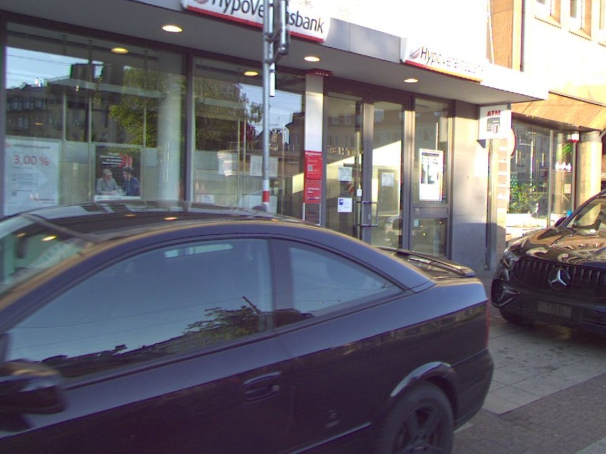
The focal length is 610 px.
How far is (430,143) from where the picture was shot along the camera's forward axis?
11825 mm

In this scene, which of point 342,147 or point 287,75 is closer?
point 287,75

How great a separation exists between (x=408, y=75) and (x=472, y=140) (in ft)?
9.25

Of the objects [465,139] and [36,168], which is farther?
[465,139]

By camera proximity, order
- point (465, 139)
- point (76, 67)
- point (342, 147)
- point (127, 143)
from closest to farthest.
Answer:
1. point (127, 143)
2. point (76, 67)
3. point (465, 139)
4. point (342, 147)

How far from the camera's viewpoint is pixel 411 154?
12196mm

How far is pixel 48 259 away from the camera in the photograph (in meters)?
2.16

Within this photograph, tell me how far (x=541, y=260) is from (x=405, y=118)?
453cm

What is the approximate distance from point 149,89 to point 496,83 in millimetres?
5262

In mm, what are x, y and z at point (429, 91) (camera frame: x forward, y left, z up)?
(10464, -2185, 2264)

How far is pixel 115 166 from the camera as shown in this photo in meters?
7.56

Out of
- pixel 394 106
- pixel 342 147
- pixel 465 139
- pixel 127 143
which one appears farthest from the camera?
pixel 342 147

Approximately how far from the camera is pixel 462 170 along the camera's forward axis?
11.1 metres

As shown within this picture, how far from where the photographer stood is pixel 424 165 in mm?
10664

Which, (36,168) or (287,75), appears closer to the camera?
(36,168)

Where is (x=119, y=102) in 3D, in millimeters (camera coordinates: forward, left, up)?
(12148, 3681, 2402)

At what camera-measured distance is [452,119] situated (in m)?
10.9

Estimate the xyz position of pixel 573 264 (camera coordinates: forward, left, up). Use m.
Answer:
(5.87, -2.61, -0.35)

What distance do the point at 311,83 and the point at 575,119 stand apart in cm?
791

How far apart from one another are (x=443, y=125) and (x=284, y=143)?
3.69 meters

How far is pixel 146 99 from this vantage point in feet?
25.6

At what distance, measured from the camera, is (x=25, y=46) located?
776 cm

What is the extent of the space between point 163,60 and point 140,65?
3.07 feet
